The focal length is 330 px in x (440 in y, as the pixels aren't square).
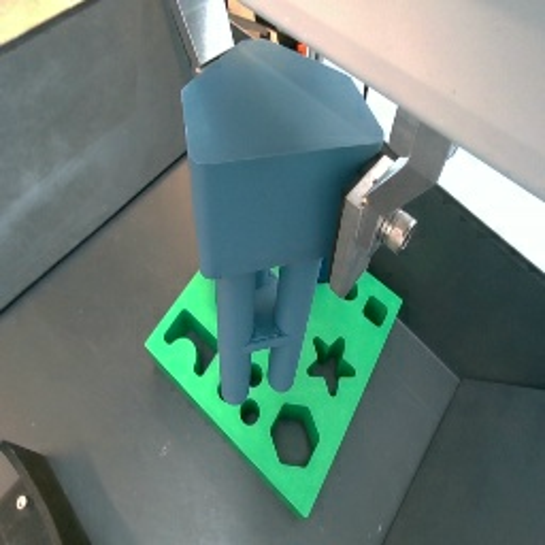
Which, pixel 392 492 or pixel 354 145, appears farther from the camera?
pixel 392 492

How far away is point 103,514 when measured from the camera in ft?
1.200

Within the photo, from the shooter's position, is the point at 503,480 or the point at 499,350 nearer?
the point at 503,480

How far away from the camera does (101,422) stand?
40.3cm

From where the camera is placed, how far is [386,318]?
41.6cm

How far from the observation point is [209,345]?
43.4 cm

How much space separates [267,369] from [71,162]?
1.201 ft

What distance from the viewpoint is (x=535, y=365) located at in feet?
1.209

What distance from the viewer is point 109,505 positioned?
1.212 feet

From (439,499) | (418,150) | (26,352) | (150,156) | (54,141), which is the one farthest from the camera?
(150,156)

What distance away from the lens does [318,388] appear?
1.243ft

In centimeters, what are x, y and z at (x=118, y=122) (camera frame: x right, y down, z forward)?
(-23.1, -17.5, 51.4)

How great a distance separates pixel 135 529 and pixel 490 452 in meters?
0.394

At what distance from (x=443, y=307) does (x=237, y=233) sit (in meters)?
0.380

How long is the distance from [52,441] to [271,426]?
0.263 metres

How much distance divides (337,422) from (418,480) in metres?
0.115

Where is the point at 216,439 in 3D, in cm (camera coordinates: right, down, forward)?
(-6.1, 15.2, 40.1)

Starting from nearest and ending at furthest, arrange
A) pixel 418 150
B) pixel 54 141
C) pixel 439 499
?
pixel 418 150, pixel 439 499, pixel 54 141

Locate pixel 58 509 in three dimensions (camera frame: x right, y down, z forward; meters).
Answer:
(-0.212, 0.182, 0.336)

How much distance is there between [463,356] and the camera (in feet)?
1.398

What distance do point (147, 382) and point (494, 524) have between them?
393mm

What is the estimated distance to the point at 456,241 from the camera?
38.1 cm

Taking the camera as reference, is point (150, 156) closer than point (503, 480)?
No
